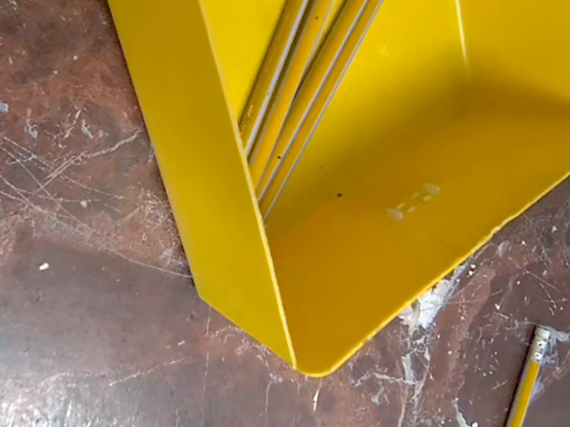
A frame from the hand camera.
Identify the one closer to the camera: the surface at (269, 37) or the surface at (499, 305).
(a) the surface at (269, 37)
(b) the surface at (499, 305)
(a) the surface at (269, 37)
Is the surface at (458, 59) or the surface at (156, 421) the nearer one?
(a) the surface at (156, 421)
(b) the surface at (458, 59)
(a) the surface at (156, 421)
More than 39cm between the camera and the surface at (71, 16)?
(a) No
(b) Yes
(a) No
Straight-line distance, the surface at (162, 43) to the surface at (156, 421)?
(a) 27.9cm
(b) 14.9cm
(b) 14.9cm
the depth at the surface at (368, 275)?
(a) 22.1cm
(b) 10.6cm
(a) 22.1cm
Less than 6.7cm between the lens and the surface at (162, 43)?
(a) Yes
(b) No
(b) No
